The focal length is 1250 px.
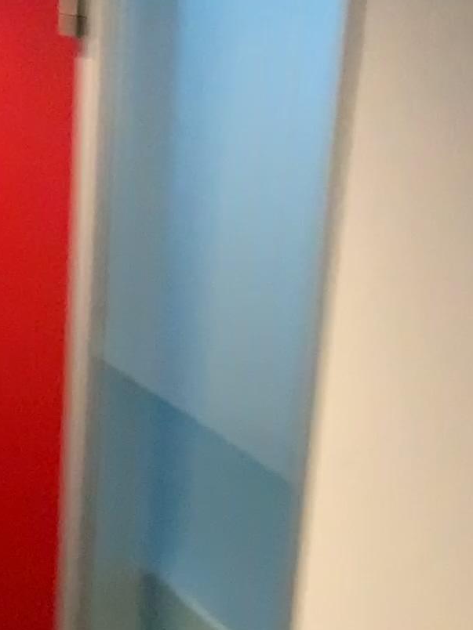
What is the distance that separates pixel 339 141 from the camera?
3.57ft

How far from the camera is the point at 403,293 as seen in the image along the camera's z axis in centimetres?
109

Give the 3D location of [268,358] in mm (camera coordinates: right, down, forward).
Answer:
(37, 51, 1448)

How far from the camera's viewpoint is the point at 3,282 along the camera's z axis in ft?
5.81

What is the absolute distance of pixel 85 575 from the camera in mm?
1686

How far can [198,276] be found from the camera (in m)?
1.54

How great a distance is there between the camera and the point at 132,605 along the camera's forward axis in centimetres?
169

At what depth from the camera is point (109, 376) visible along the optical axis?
1.61 meters

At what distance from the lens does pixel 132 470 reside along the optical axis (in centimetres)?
164

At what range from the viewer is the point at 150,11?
5.02ft
